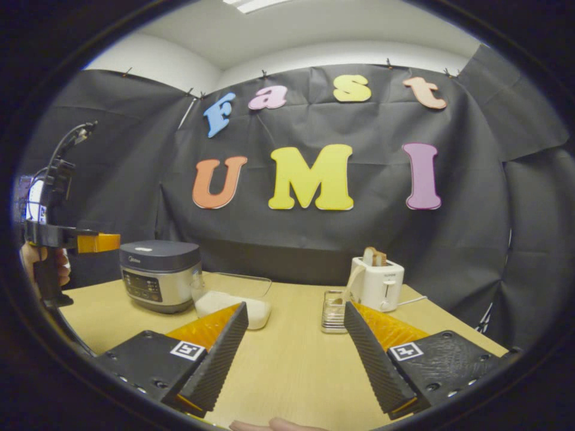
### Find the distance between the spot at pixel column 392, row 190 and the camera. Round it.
Roughly 70 cm.

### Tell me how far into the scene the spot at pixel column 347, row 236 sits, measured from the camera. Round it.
It's about 74 cm away.

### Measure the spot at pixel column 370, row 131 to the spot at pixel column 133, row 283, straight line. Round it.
Approximately 108 cm.

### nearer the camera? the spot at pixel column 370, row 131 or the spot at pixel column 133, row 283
Should be the spot at pixel column 133, row 283.

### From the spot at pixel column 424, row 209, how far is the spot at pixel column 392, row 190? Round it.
About 16 cm apart.

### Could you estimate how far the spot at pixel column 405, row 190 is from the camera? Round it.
The spot at pixel column 405, row 190 sits about 68 cm away.

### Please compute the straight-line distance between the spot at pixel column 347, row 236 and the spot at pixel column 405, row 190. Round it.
Around 32 cm.

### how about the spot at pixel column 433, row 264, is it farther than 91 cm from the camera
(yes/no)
No.

